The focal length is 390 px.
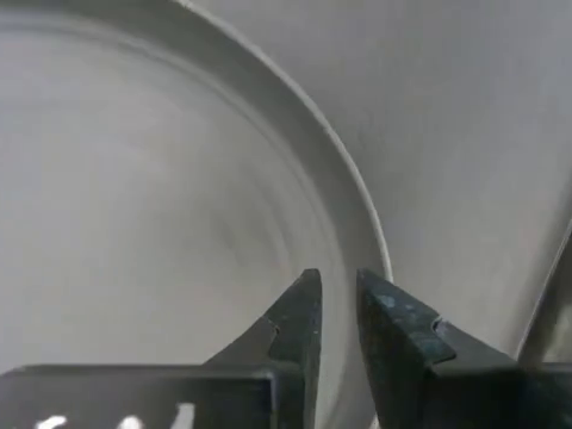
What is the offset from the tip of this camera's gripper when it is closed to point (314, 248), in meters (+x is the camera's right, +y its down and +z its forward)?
(-0.004, -0.005, 0.058)

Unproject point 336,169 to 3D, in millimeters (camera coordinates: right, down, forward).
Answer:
(21, -19, 161)

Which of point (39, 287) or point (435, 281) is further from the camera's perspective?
point (435, 281)

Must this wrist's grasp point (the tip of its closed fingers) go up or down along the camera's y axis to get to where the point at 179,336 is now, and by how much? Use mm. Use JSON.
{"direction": "down", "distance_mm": 34}

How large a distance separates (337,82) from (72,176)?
113 millimetres

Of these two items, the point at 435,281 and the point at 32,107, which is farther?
the point at 435,281

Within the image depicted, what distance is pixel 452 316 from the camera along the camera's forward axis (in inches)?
7.35

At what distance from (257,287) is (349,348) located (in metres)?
0.051

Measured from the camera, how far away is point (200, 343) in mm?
171

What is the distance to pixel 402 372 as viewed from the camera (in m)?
0.066

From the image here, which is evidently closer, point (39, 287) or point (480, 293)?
point (39, 287)

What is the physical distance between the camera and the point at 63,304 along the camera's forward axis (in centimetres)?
16.3

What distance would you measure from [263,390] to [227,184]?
0.128 meters

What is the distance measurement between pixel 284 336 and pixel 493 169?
151mm

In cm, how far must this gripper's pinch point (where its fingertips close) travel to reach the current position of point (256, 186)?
6.7

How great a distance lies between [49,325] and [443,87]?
0.197 m

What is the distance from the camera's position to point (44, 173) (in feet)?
0.504

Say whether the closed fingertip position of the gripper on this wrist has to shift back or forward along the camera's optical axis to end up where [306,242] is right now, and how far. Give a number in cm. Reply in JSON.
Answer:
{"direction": "forward", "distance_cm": 5.7}

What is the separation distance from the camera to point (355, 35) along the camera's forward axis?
0.159 meters

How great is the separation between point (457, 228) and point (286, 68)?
0.107 metres

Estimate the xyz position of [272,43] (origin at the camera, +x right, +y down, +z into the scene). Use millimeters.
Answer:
(-5, -70, 157)

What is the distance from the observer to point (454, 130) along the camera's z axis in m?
0.169

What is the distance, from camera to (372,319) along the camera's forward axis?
83 millimetres

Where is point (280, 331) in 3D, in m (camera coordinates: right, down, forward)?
(-0.001, 0.021, 0.069)

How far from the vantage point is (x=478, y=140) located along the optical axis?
171 millimetres
